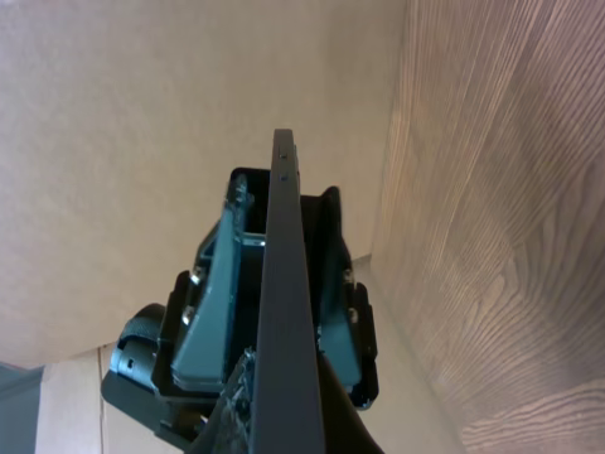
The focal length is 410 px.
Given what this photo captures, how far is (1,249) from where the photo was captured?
50.8 centimetres

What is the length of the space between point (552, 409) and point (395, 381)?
437 mm

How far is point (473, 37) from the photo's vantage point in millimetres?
353

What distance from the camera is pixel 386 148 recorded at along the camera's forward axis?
2.027 ft

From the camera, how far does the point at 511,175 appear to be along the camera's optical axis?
0.37m

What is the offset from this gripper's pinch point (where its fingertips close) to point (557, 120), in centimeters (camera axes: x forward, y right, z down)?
(20.4, 18.8, -11.2)

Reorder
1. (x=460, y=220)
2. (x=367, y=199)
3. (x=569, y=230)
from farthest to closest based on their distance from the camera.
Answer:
(x=367, y=199) > (x=460, y=220) > (x=569, y=230)

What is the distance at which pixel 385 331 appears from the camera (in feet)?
2.99

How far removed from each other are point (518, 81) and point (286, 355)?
33.2 centimetres

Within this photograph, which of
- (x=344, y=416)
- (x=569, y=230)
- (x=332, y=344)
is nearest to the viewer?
(x=344, y=416)

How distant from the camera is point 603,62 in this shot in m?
0.25

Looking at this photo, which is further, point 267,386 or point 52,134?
point 52,134

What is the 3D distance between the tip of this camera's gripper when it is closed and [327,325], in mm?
59

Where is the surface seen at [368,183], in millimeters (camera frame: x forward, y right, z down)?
(678, 109, -72)

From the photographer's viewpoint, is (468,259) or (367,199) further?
(367,199)

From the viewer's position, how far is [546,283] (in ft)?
1.24

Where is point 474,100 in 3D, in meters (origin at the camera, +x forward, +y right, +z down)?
(0.382, 0.161, -0.118)

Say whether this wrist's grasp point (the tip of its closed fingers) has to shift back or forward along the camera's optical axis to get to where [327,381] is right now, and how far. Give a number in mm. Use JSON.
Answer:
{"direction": "back", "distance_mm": 19}

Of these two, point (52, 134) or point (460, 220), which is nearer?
point (52, 134)

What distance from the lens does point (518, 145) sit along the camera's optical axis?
0.35 m

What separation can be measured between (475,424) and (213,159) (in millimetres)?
601

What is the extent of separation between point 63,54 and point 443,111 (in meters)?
0.37

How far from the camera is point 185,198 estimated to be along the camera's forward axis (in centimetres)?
55.3

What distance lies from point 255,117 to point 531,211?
12.19 inches

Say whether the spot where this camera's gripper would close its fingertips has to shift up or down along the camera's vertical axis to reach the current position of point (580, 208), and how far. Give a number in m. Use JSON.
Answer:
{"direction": "up", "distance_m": 0.048}

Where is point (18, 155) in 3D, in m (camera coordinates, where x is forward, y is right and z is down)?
(0.414, -0.293, -0.073)

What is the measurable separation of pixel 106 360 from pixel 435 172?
701mm
